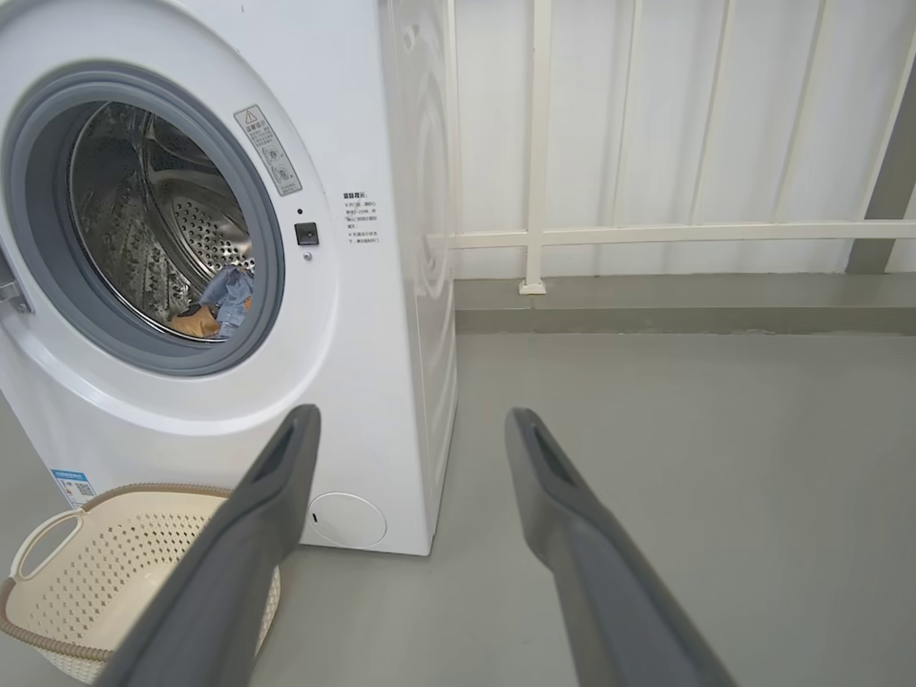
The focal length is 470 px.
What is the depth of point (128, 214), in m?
0.718
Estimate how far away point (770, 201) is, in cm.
104.6
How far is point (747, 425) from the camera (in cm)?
78.1
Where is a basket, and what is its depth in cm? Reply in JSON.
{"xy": [70, 604], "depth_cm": 55.9}
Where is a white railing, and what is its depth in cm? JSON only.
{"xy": [536, 237], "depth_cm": 107.9}
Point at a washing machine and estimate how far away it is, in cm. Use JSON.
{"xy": [134, 230], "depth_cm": 72.5}
